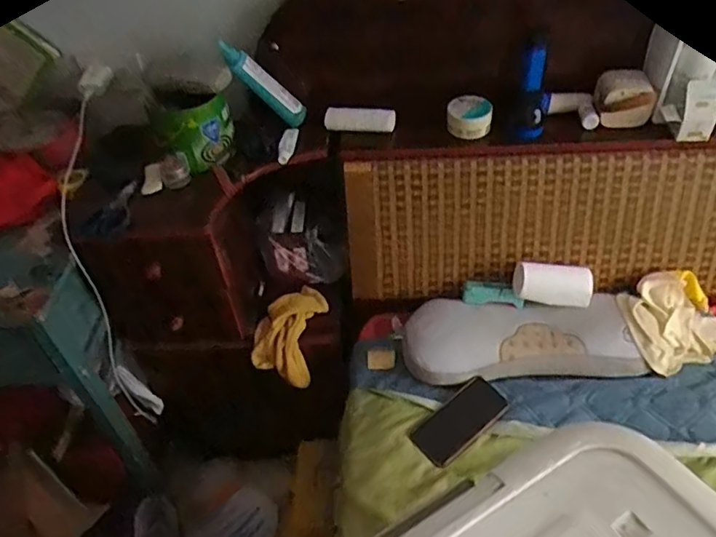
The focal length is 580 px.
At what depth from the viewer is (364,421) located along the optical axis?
963mm

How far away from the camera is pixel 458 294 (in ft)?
3.748

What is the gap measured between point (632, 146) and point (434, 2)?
1.451 feet

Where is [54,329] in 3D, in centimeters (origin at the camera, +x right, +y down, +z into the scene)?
(-43.3, 8.7, 82.6)

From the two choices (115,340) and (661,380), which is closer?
(661,380)

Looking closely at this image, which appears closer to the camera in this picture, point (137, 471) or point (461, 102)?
point (461, 102)

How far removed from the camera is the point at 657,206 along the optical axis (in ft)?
3.425

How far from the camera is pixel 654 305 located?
104.4 centimetres

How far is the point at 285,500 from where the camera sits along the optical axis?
133.8 centimetres

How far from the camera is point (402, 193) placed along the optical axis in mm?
1054

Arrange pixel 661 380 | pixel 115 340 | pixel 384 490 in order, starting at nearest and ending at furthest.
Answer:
pixel 384 490
pixel 661 380
pixel 115 340

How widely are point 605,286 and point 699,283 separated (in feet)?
0.559

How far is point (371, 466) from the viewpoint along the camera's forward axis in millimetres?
906

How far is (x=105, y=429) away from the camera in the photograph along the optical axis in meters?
1.106

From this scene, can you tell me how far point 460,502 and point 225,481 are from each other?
0.897 meters

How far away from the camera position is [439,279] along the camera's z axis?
3.718 ft

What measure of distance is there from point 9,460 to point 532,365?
3.309ft

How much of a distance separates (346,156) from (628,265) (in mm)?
569

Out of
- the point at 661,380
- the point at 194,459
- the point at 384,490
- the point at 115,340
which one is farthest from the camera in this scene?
the point at 194,459

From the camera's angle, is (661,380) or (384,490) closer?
(384,490)

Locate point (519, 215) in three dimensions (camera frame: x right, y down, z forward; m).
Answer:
(0.299, -0.098, 1.072)

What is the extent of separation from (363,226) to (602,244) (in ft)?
1.475

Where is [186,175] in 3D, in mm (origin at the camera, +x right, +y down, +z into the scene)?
(-304, -165, 1025)
